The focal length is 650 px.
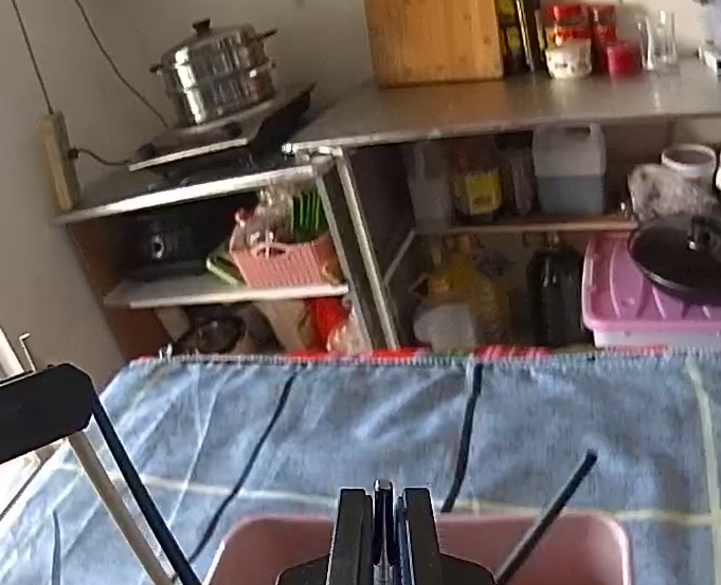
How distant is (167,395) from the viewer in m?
0.594

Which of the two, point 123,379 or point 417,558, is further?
point 123,379

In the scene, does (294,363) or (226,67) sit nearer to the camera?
(294,363)

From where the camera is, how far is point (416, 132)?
3.709ft

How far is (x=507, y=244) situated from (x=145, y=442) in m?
1.219

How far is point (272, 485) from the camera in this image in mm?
458

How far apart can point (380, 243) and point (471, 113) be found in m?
0.345

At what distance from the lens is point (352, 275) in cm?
133.6

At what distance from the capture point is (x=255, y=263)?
1380mm

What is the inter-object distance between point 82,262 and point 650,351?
4.673 feet

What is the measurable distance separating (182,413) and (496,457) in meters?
0.288

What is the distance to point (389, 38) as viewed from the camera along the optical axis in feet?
4.759

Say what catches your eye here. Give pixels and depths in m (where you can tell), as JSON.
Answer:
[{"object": "pale chopstick", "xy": [138, 547]}, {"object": "pink basket", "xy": [582, 568], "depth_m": 0.209}]

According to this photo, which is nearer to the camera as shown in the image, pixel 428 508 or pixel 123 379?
pixel 428 508

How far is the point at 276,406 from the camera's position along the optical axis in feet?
1.770

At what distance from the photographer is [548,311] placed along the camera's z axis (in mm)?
1586

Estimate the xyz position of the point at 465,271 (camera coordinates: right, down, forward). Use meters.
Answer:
(0.255, -0.053, 1.581)

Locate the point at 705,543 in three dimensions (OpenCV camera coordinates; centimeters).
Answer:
(20.0, 14.1, 31.8)
